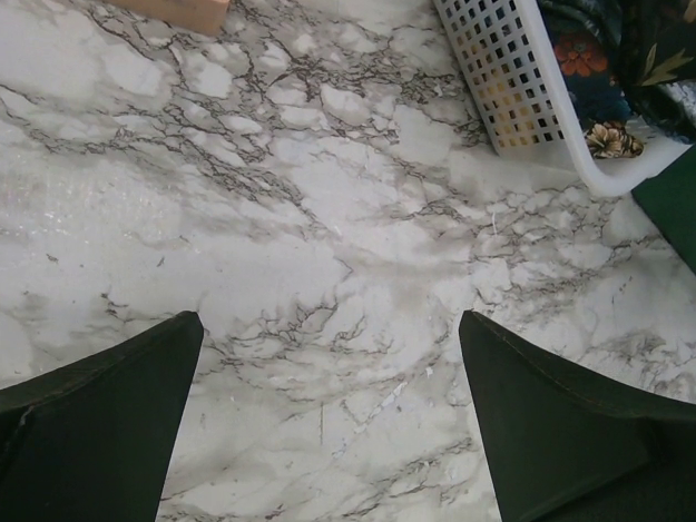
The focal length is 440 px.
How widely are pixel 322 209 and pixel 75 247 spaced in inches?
5.97

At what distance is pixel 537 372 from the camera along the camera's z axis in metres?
0.09

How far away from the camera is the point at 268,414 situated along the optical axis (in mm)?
295

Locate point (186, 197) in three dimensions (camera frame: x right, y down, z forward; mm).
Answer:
(-99, -39, 268)

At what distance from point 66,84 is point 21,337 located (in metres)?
0.14

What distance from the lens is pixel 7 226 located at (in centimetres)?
23.0

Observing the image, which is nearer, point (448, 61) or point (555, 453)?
point (555, 453)

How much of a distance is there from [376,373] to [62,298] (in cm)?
21.1

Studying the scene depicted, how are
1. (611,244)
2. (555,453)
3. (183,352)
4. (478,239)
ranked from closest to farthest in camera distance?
(555,453) → (183,352) → (478,239) → (611,244)

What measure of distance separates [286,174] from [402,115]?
0.10 metres

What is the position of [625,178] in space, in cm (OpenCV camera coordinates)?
(18.0, -5.4, 28.1)

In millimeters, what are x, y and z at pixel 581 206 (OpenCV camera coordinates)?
(227, -53, 420)

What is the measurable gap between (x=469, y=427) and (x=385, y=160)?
0.23 m

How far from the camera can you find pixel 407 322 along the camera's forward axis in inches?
13.37

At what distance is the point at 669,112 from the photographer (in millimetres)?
284

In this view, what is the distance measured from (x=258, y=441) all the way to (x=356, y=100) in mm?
247

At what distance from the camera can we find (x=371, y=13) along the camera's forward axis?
316mm

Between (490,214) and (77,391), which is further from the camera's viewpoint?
(490,214)

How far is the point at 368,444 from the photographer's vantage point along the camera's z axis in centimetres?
32.9

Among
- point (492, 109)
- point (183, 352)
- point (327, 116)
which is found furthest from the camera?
point (492, 109)

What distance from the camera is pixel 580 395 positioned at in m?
0.08

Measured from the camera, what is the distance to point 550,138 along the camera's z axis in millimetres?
287
